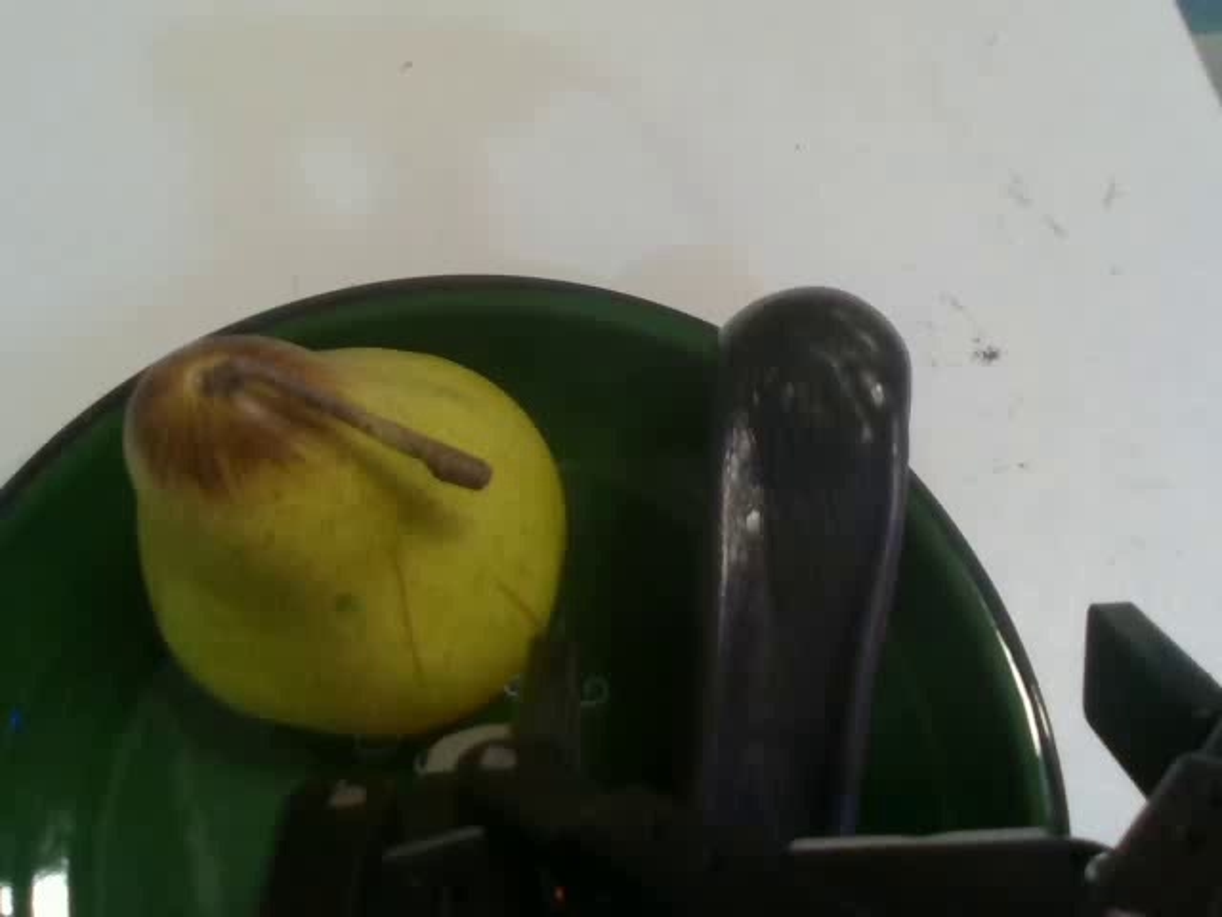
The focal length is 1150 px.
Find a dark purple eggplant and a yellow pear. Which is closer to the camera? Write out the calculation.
Dark purple eggplant: at (814, 516), depth ≈ 20.2 cm
Yellow pear: at (352, 543), depth ≈ 18.1 cm
Depths: 18.1 < 20.2
Closer: yellow pear
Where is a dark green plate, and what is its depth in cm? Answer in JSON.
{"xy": [631, 363], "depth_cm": 25.1}
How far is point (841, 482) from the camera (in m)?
0.203
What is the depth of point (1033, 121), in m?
0.313
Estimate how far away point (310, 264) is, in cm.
28.1
